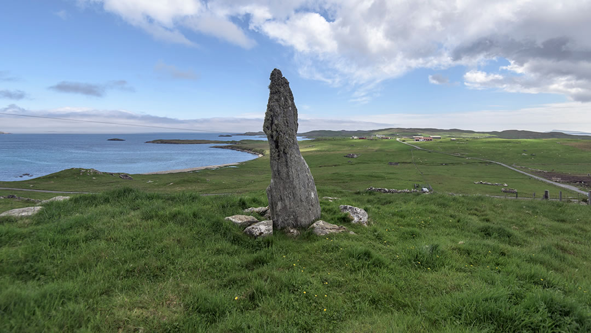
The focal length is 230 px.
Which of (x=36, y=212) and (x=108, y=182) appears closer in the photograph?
(x=36, y=212)

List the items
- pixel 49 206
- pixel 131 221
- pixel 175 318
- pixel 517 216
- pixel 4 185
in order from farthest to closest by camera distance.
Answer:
pixel 4 185 → pixel 517 216 → pixel 49 206 → pixel 131 221 → pixel 175 318

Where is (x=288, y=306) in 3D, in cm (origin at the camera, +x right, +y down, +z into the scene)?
(-16, 328, 541)

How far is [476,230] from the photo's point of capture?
39.4 ft

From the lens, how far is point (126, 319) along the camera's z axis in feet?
15.1

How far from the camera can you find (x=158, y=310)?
4.90 metres

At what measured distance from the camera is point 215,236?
9039mm

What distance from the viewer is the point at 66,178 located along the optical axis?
56.0m

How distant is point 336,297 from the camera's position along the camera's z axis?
19.0ft

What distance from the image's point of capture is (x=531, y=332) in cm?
439

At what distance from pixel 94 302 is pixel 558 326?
9.63 m

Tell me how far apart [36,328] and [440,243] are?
11187mm

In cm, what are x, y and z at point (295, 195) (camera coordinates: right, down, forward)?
(1, 140, 1125)

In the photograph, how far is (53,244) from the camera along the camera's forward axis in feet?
23.7

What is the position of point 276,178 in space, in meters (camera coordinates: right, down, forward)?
(-0.97, 0.59, 11.54)

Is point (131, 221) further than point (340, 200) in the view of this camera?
No

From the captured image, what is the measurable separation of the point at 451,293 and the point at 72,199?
17.2 m

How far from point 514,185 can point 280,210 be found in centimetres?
4930

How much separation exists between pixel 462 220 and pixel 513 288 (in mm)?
8681

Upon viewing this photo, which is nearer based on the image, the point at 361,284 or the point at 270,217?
the point at 361,284

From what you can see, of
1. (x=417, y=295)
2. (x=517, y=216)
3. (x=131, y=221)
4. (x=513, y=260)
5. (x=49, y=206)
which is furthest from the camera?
(x=517, y=216)

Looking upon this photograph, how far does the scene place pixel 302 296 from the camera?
18.8ft

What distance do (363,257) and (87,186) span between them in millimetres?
61016
